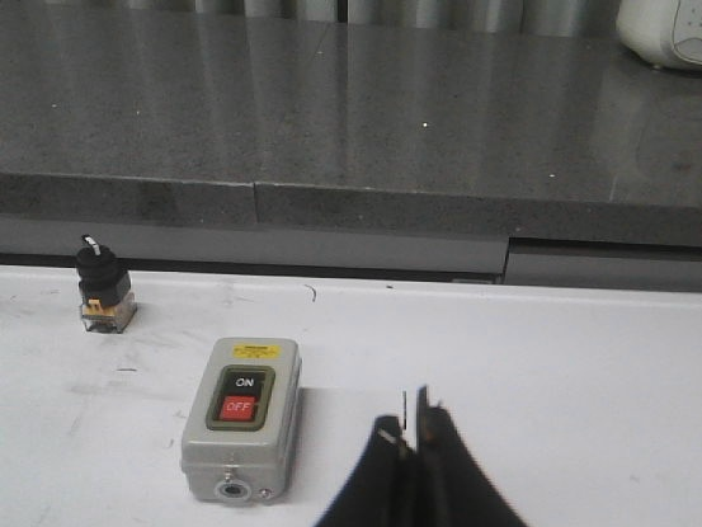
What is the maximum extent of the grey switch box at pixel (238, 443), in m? Around 0.106 meters.
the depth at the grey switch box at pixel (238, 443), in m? Around 0.347 meters.
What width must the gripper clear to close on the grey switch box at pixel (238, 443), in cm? Around 6.1 centimeters.
